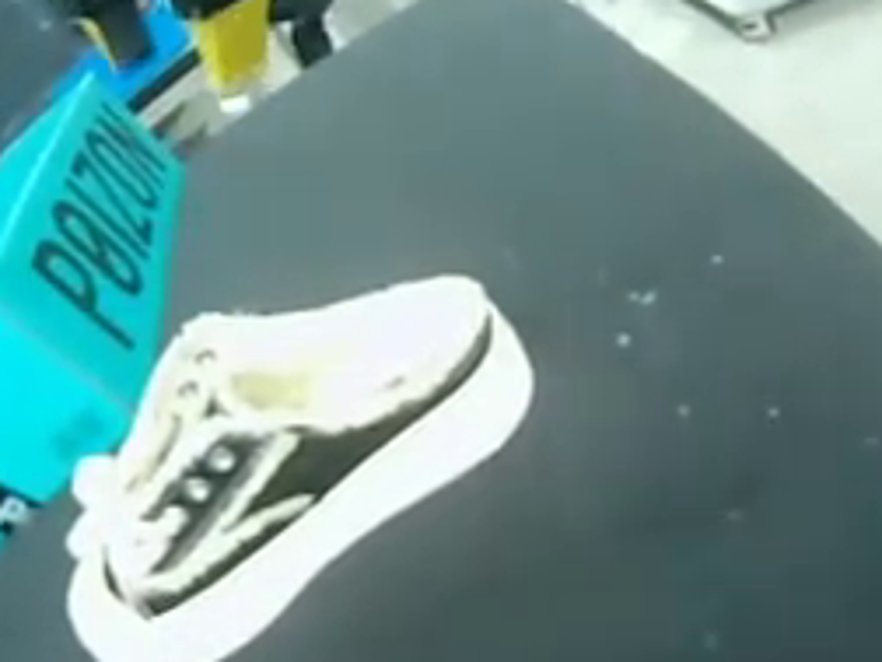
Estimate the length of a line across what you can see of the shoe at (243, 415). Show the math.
Real size ≈ 12.0 cm
Endpoints: (181, 334), (345, 548)
Apparent size = √((345 − 181)² + (548 − 334)²) = 270 px
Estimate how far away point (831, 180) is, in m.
1.222
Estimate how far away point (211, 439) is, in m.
0.254
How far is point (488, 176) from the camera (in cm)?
43.5
